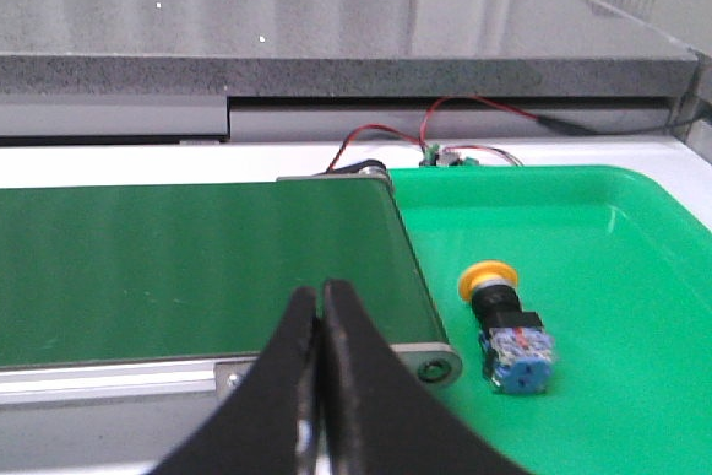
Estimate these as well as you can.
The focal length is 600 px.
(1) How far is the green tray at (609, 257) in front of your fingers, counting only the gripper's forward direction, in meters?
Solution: About 0.264 meters
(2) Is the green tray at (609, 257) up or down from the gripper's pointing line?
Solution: Down
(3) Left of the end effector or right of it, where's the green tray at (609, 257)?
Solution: Right
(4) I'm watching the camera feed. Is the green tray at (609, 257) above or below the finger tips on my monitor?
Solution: Above
